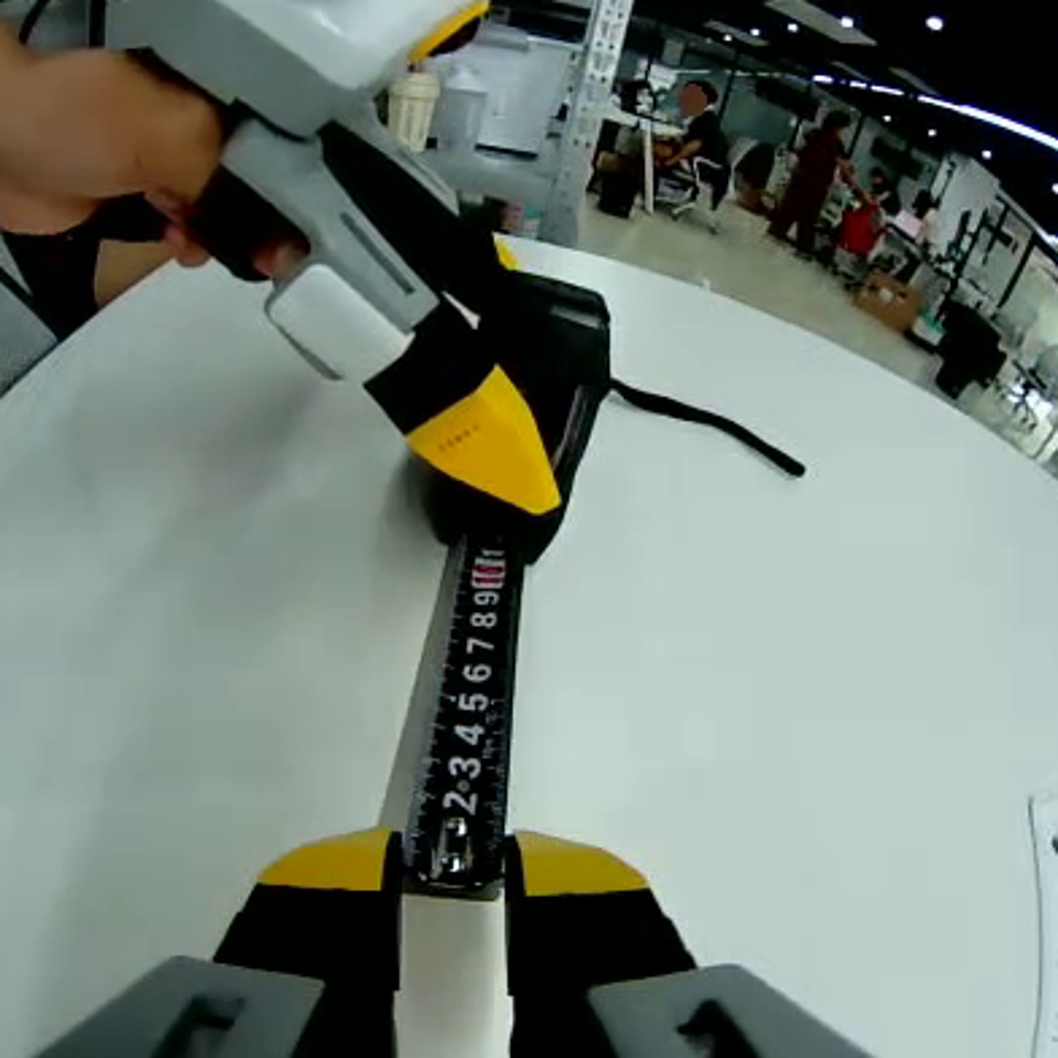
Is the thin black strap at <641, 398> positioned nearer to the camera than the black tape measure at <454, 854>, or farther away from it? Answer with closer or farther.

farther

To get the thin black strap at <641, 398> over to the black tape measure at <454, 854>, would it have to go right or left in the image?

left

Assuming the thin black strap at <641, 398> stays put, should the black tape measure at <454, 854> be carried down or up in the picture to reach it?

up

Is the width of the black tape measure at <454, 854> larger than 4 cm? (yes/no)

No.

